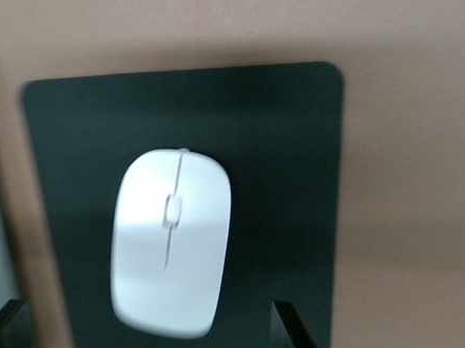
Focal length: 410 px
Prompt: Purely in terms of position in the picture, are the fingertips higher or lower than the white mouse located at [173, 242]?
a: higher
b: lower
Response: b

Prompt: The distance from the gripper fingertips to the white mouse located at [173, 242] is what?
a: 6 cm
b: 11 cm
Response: a

